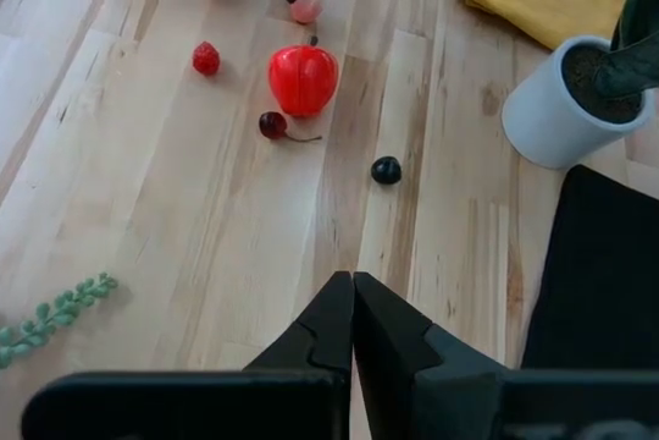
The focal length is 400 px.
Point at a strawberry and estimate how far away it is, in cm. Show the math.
Pixel: (204, 55)
Endpoints: (196, 49), (217, 70)
Size in the image = sqrt((217 - 196)^2 + (70 - 49)^2) = 30 px
Actual size: about 2.4 cm
Distance from the camera = focal length * actual size / size in the image = 400 * 2.4 / 30 = 32.0 cm
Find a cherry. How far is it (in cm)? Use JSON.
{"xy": [272, 122], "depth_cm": 32.3}
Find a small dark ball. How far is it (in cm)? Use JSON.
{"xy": [386, 169], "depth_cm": 32.9}
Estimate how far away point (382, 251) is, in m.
0.327
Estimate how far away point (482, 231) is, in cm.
35.0
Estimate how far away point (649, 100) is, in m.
0.328
